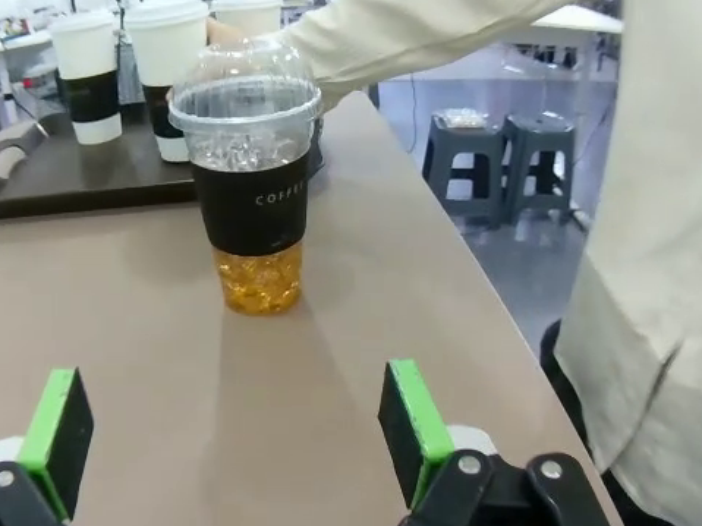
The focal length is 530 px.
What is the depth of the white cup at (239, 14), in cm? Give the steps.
True size ≈ 7.7 cm
Edges: (216, 17), (280, 10)
Apparent size = √((280 − 216)² + (17 − 10)²) = 64 px
Distance = focal length × true size / apparent size = 530 × 7.7 / 64 = 63.8 cm
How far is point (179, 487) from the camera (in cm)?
24.0
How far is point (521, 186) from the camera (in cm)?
203.9
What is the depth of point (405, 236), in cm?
44.1
